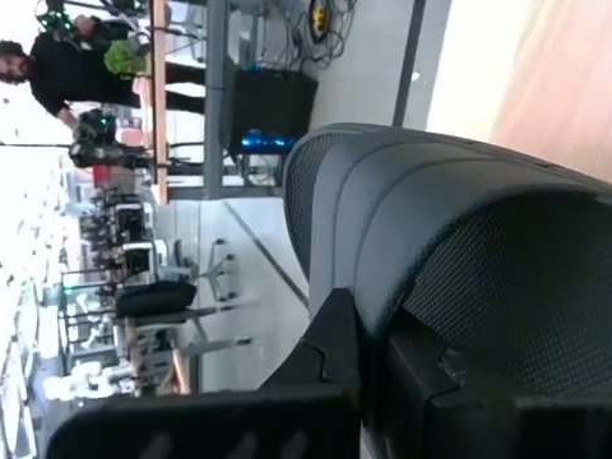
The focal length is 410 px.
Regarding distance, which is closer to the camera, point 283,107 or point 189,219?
point 283,107

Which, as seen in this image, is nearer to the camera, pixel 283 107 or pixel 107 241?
pixel 283 107

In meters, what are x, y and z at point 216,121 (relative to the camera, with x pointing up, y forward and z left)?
(0.623, 2.420, 0.519)

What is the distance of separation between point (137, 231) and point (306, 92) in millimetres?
3563

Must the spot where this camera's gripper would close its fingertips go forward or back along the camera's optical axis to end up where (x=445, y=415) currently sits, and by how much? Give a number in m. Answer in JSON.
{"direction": "back", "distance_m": 0.056}

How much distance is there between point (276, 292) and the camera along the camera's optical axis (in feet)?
10.158

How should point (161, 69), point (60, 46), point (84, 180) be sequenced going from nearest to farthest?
1. point (161, 69)
2. point (60, 46)
3. point (84, 180)

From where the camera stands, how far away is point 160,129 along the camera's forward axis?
7.731ft

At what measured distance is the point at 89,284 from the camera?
4.752 m

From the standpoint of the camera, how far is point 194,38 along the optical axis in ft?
8.200

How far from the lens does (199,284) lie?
424.1 centimetres

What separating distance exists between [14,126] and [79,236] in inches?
82.38

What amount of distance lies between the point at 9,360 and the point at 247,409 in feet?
17.822

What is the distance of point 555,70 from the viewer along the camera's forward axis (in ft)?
0.538

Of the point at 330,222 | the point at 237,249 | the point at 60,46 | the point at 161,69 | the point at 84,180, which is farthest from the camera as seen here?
the point at 84,180

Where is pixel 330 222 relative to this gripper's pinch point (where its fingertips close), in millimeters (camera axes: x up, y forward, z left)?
(22, 11, 8)

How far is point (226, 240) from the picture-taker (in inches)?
161.77

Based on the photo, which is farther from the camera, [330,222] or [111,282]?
[111,282]

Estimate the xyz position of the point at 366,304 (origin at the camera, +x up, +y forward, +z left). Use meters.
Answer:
(-0.016, 0.089, -0.013)

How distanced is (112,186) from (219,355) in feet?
7.672

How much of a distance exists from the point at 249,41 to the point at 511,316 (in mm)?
2598

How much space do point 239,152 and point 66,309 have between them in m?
3.374

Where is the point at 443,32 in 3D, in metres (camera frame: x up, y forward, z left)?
(0.727, 1.498, -0.506)

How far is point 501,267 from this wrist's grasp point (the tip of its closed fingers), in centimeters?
6.0

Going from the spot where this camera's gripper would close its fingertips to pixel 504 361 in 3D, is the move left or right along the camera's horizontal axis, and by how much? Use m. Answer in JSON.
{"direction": "right", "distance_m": 0.052}

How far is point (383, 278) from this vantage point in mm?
85

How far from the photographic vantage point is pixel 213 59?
2.300 meters
